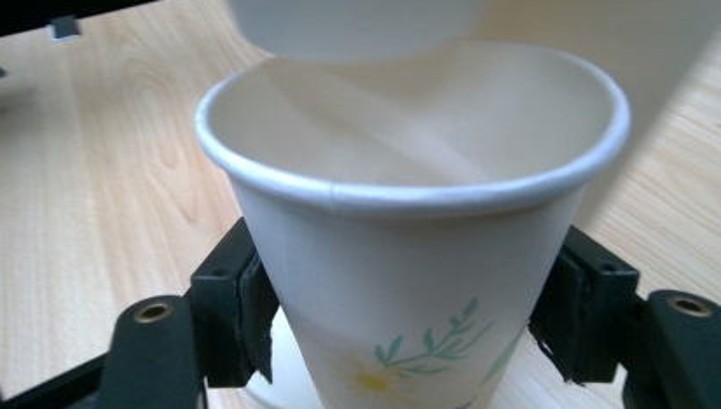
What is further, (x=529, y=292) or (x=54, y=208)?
(x=54, y=208)

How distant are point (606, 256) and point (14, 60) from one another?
0.44 meters

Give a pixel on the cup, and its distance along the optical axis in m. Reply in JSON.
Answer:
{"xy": [404, 254], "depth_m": 0.047}

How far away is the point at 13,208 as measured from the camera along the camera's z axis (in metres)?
0.20

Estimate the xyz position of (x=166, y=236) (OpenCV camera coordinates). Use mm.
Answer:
(-96, 16, 188)

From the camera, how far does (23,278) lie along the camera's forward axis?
176mm

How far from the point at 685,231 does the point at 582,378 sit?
155 millimetres

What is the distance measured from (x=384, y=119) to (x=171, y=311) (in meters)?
0.06

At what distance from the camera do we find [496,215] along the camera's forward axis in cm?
4.4

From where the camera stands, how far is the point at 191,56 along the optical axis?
31.1cm

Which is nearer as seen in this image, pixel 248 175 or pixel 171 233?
pixel 248 175

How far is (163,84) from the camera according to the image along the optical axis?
0.932ft

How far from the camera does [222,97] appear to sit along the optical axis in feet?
0.23

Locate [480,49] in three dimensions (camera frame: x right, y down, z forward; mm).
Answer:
(27, -35, 85)

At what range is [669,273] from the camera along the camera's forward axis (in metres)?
0.16

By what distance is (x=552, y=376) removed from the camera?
0.14 m

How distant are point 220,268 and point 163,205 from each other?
153 millimetres

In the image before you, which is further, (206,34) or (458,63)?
(206,34)
